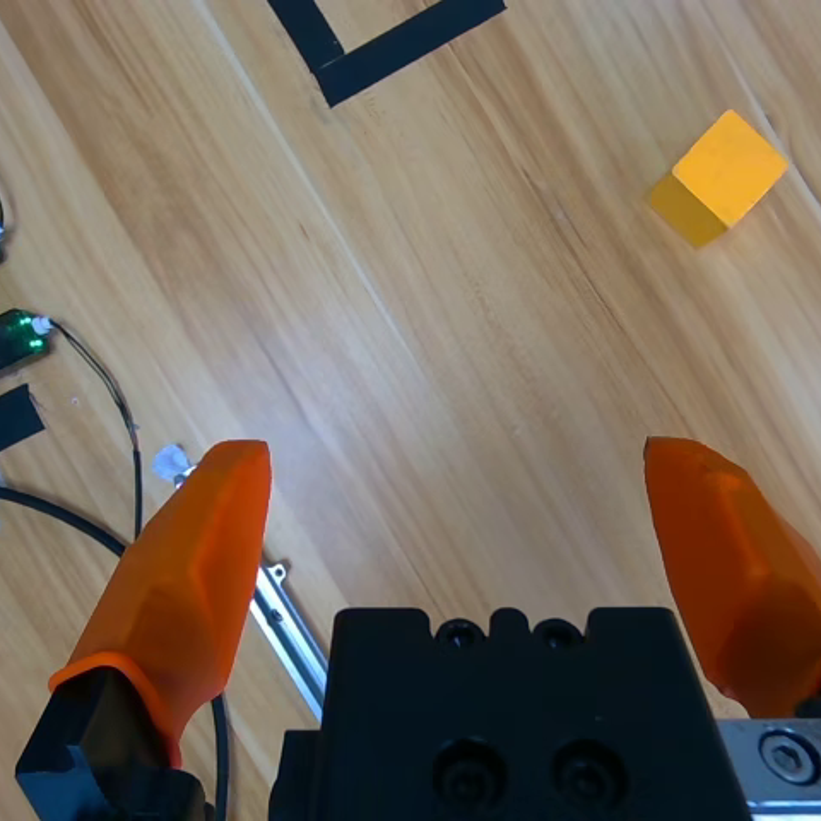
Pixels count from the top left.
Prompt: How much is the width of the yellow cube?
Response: Approx. 3.7 cm

